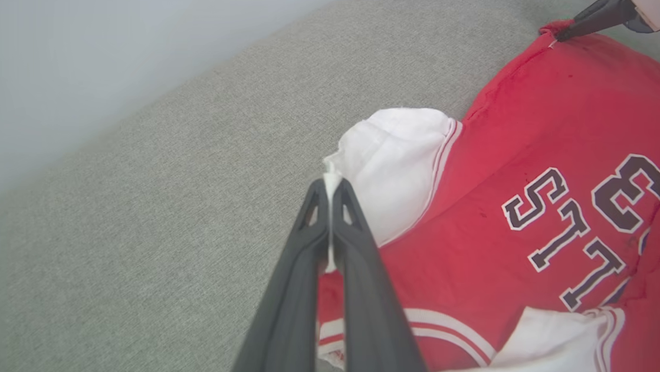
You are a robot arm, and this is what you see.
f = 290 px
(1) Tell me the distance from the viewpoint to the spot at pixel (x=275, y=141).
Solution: 275 mm
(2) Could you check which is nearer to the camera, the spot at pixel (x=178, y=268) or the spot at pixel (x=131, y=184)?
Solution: the spot at pixel (x=178, y=268)
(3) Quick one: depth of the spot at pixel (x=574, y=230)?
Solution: 214 mm
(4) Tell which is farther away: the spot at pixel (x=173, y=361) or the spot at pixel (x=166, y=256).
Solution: the spot at pixel (x=166, y=256)
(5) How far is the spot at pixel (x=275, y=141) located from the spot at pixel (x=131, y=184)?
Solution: 142 mm
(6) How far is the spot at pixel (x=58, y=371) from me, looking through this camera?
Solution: 211 mm
